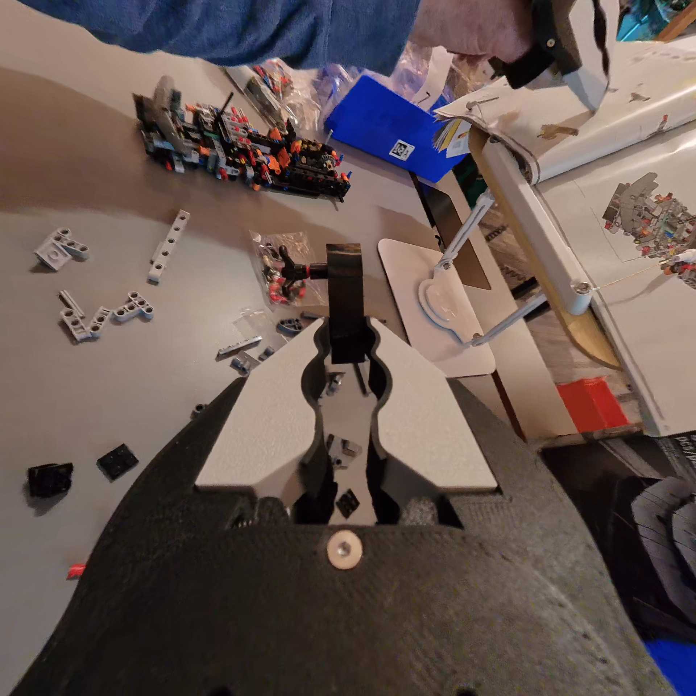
**Question:** What's the extra depth of the part-built model at <241, 150> beyond the black curved panel at <344, 293>? Use a full sentence.
**Answer:** The front-to-back separation from the black curved panel at <344, 293> back to the part-built model at <241, 150> is 190 millimeters.

**Question:** From the camera's viewpoint, is the long grey beam at <167, 247> closer in than the spot at <309, 431>?
**Answer:** no

**Question:** The grey table at <94, 395> — depth? Use a full sentence.
**Answer:** The camera sees the grey table at <94, 395> at a depth of 197 millimeters.

**Question:** Estimate the distance from the camera to the blue box at <388, 124>. Tell me briefly.
**Answer:** The blue box at <388, 124> sits 492 millimeters from the camera.

**Question:** How far away does the red bin at <591, 405> sit from the point where this was shot? Use a full sentence.
**Answer:** In this image, the depth of the red bin at <591, 405> is roughly 1754 millimeters.

**Question:** Is the spot at <141, 203> nearer to the point the photo was taken from than the spot at <519, 502>?
**Answer:** no

**Question:** Depth difference? the spot at <406, 172> vs. the spot at <207, 269>. Use a full sentence.
**Answer:** Compared with the spot at <207, 269>, the spot at <406, 172> is farther from the lens by 310 millimeters.

**Question:** What is the Euclidean distance between the blue box at <388, 124> and the black curved panel at <344, 293>? Use a full sentence.
**Answer:** The Euclidean distance from the blue box at <388, 124> to the black curved panel at <344, 293> measures 502 millimeters.

